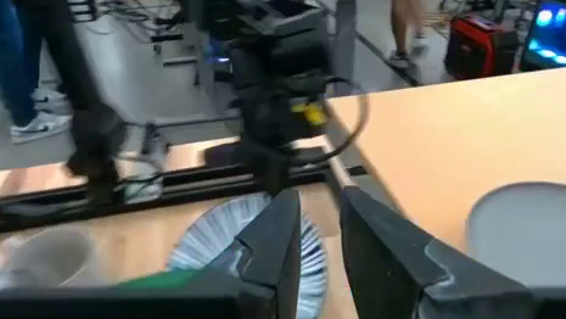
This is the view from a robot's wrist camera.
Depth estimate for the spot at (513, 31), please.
3001 millimeters
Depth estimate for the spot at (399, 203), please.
656 millimeters
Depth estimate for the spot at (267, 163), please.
469 millimeters
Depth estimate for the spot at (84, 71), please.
522 millimeters
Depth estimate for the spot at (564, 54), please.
3014 millimeters
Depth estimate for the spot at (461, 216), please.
626 millimeters
